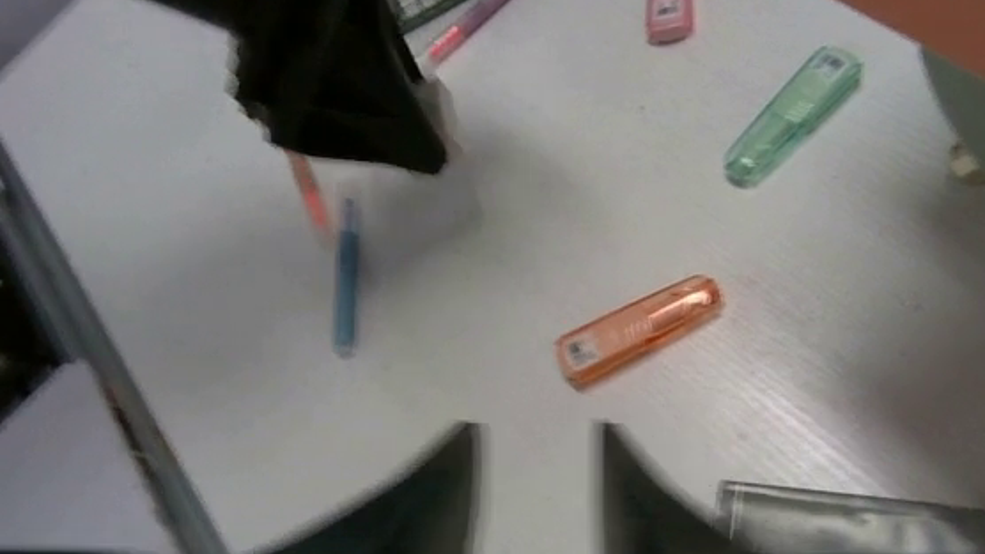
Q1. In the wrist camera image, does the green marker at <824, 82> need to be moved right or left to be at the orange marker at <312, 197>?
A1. Left

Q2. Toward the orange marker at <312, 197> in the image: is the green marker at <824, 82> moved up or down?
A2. Down

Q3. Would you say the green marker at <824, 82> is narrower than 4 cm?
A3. Yep

